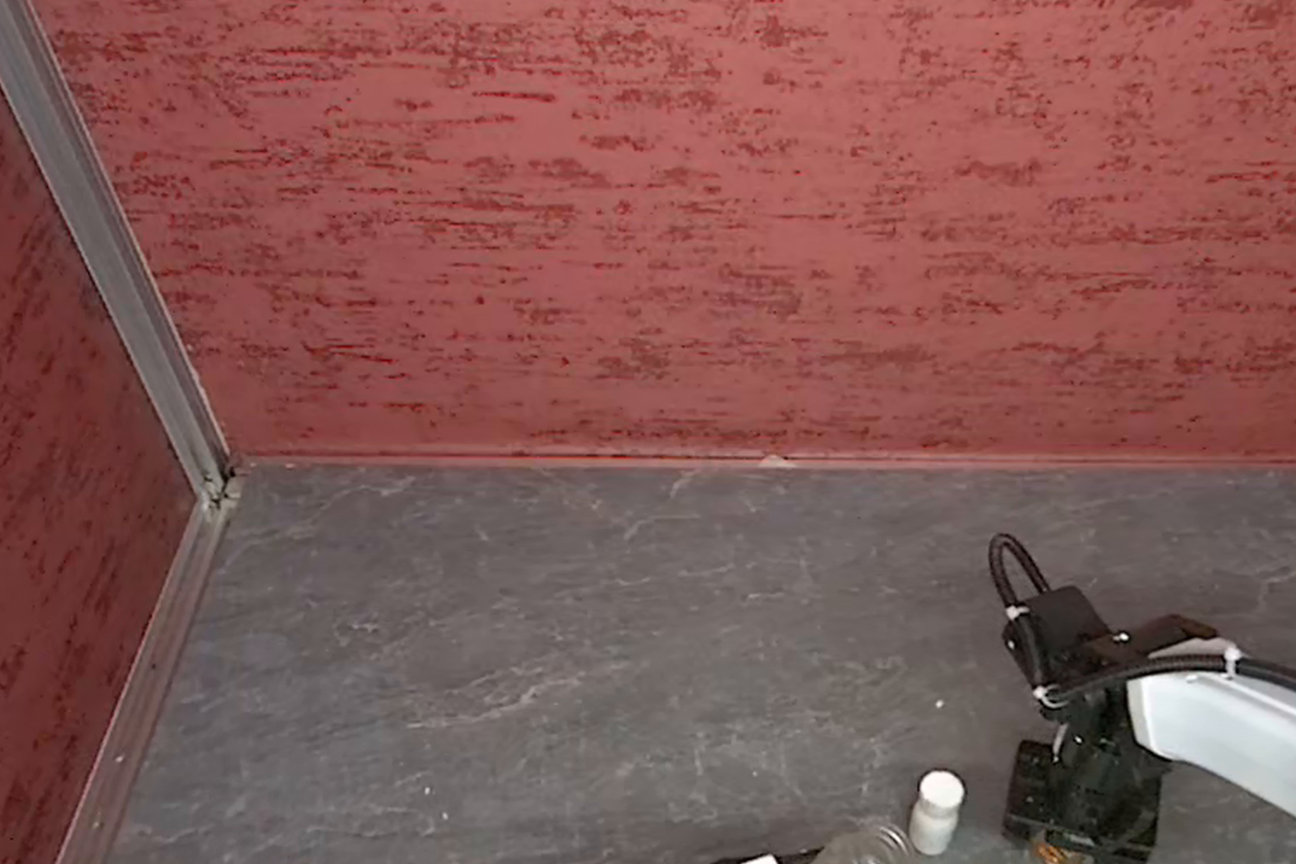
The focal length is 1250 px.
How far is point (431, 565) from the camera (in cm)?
116.6
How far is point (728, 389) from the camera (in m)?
1.202
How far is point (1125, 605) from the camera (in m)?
1.148
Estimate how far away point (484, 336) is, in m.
1.149
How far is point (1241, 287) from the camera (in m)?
1.098
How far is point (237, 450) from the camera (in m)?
1.277
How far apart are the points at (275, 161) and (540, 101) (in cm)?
22.9
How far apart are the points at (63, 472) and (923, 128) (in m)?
0.749
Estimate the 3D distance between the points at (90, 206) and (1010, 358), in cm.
79.9
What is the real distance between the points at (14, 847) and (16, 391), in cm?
35.3
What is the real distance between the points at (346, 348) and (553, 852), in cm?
52.3
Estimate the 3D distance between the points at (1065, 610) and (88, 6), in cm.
82.9
